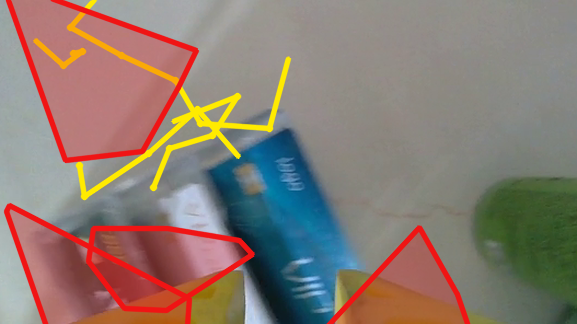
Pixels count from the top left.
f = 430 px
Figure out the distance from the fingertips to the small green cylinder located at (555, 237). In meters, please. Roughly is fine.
0.11m from the fingertips.
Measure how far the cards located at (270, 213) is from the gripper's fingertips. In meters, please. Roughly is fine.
0.06m, roughly.
